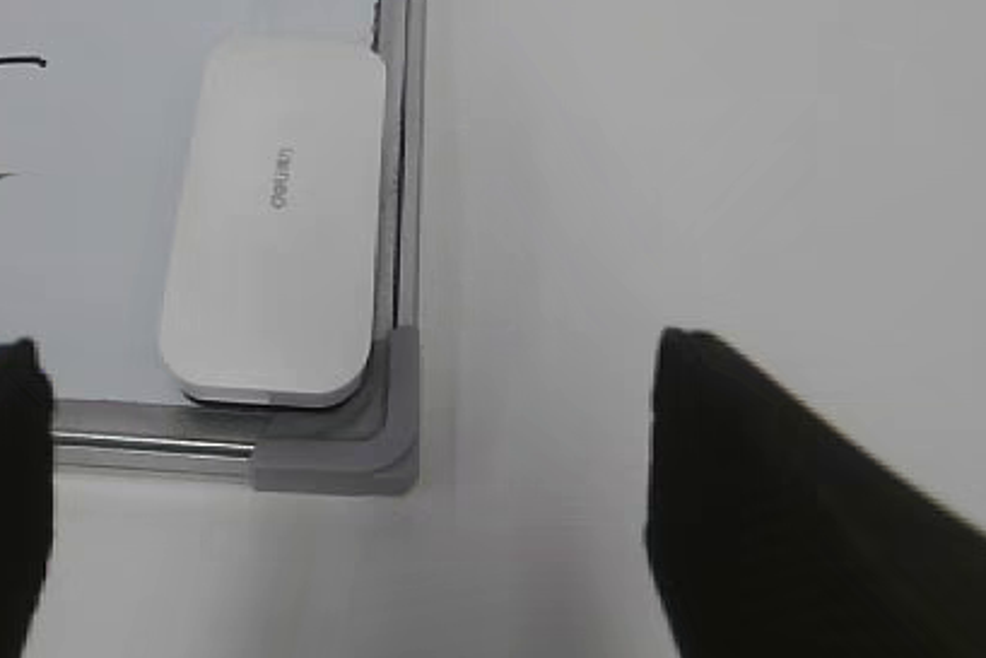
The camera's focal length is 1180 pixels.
How far are the gripper fingertips from the smooth white rounded-oblong plastic eraser? No need to be exact.
24 cm
